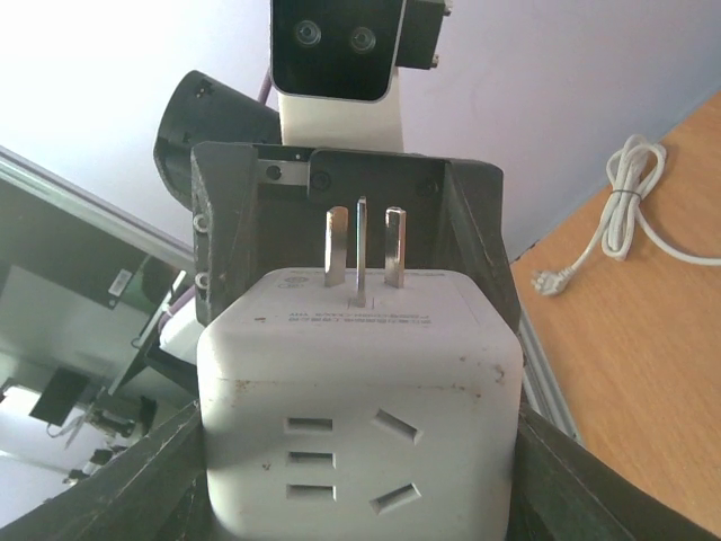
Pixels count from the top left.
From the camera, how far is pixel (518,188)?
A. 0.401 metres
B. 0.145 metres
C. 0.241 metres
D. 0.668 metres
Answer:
D.
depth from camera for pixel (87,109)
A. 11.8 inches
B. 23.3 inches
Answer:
B.
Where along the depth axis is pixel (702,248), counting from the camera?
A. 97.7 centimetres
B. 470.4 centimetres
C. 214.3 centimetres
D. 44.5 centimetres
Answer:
D.
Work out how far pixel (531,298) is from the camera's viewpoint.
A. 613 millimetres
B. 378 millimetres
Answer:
A.
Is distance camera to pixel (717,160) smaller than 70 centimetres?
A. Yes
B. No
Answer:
A.
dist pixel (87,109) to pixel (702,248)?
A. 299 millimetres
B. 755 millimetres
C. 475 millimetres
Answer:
B.
